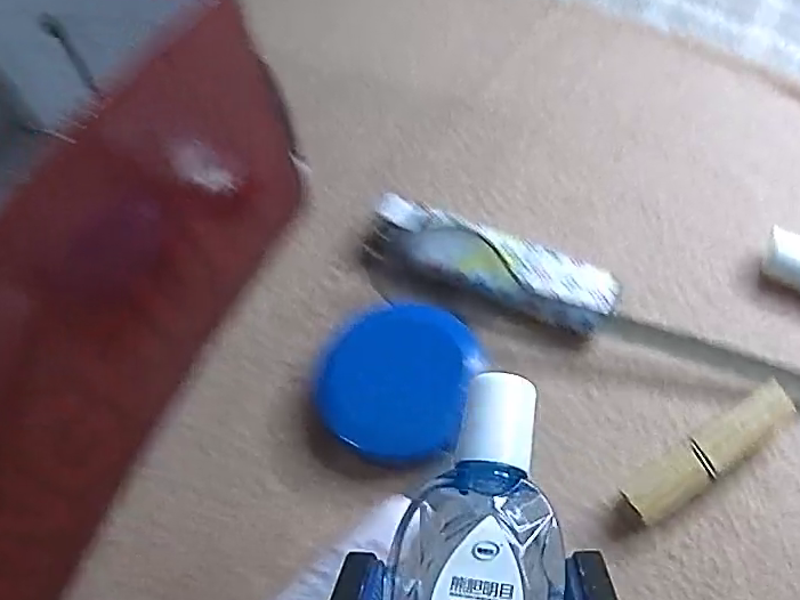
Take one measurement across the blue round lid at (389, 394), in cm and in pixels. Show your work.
Real size ≈ 5.0 cm
Opposite edges: (364, 457), (426, 305)
Apparent size = √((426 - 364)² + (457 - 305)²) = 164 px
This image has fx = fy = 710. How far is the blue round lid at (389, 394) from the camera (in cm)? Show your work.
Distance from the camera = focal length · real size / apparent size = 710 · 5.0 / 164 = 21.6 cm
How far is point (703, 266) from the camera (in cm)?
23.1
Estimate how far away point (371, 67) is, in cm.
28.1
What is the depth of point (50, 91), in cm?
23.3
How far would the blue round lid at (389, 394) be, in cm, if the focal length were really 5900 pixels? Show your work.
Distance from the camera = focal length · real size / apparent size = 5900 · 5.0 / 164 = 179.9 cm
